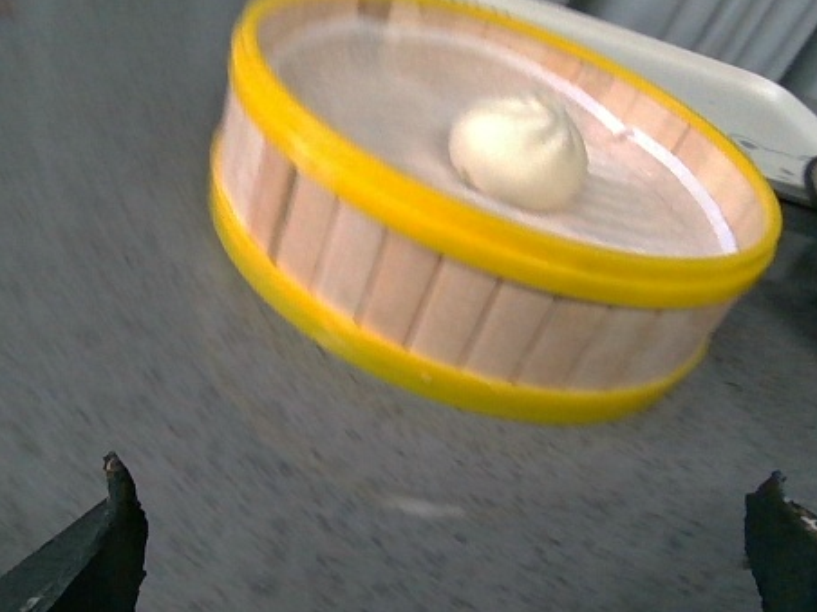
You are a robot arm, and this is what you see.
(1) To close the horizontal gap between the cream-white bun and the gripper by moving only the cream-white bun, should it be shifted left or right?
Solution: left
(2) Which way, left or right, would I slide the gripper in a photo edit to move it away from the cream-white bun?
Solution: left
